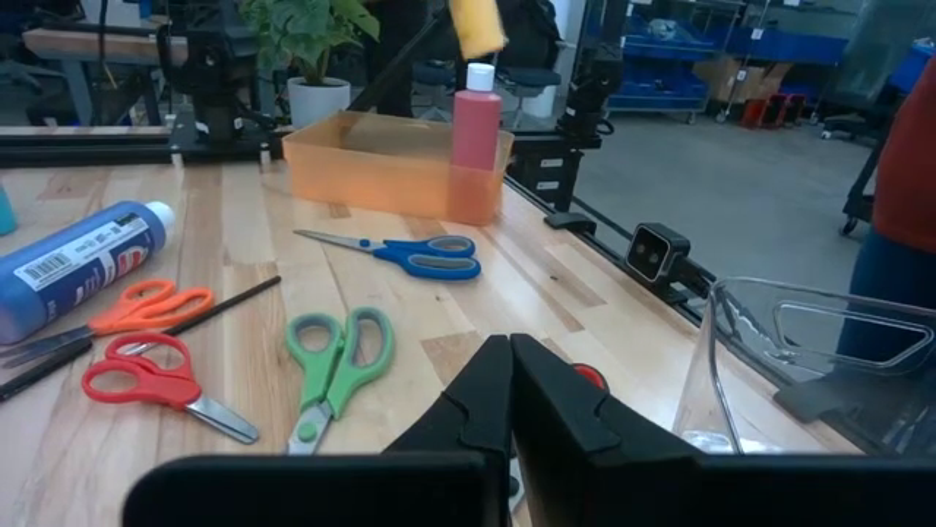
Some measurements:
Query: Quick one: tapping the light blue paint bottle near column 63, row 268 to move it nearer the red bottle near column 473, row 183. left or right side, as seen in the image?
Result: Left.
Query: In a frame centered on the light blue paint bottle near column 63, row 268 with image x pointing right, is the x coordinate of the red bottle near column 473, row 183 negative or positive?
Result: Positive.
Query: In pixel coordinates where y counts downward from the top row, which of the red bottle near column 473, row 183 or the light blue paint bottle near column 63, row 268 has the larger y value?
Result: The light blue paint bottle.
